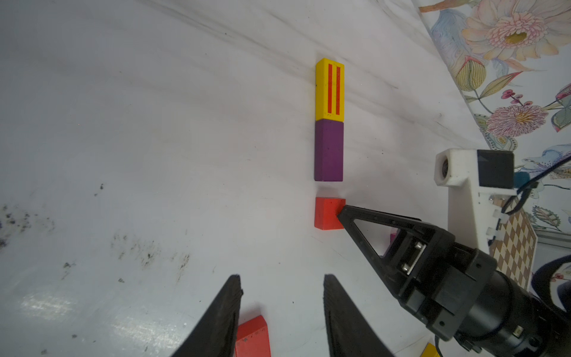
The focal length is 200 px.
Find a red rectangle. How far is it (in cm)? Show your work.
Location: (330, 83)
Edge pixels: (329, 113), (330, 64)
Size in pixels = √((330 - 329)² + (113 - 64)²) = 49 px
Actual size ≈ 4.7 cm
Depth = focal length × actual size / size in pixels = 200 × 4.7 / 49 = 19.2 cm
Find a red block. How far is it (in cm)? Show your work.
Location: (328, 206)
Edge pixels: (329, 229), (330, 198)
Size in pixels = √((330 - 329)² + (229 - 198)²) = 31 px
Actual size ≈ 3.0 cm
Depth = focal length × actual size / size in pixels = 200 × 3.0 / 31 = 19.4 cm
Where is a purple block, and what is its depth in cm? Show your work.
Location: (328, 171)
Edge pixels: (328, 181), (329, 120)
Size in pixels = √((329 - 328)² + (181 - 120)²) = 61 px
Actual size ≈ 5.9 cm
Depth = focal length × actual size / size in pixels = 200 × 5.9 / 61 = 19.3 cm
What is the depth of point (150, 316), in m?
0.15
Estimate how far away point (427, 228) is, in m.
0.16
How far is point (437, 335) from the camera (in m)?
0.14
